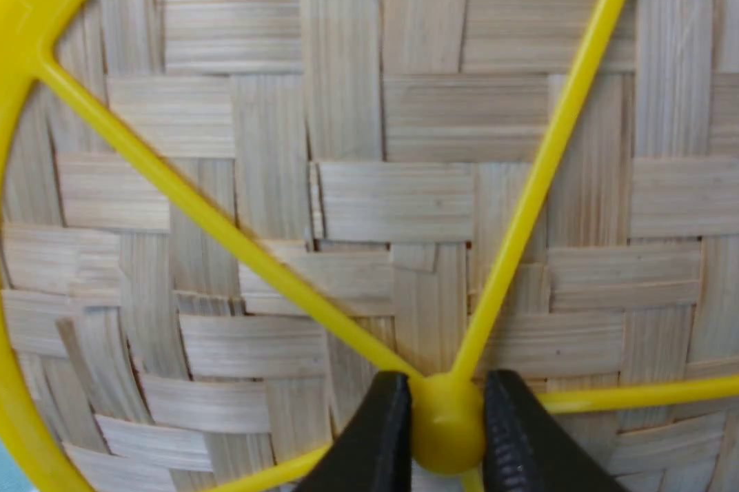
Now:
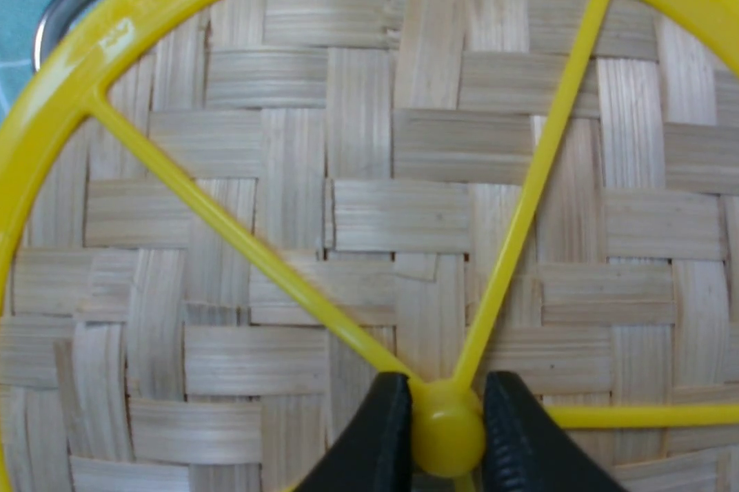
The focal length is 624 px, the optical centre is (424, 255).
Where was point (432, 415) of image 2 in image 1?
moved
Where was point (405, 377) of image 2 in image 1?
on the gripper
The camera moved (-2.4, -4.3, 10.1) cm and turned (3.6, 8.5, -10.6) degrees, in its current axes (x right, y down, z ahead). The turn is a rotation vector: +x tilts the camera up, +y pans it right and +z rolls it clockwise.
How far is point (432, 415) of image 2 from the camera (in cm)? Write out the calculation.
Same point in image 1: it moved, so can't triangulate
Depth by eye ≈ 10.8 cm
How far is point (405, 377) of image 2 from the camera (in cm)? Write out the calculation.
Same point in image 1: it moves with the camera, so can't triangulate
Depth by eye ≈ 10.9 cm
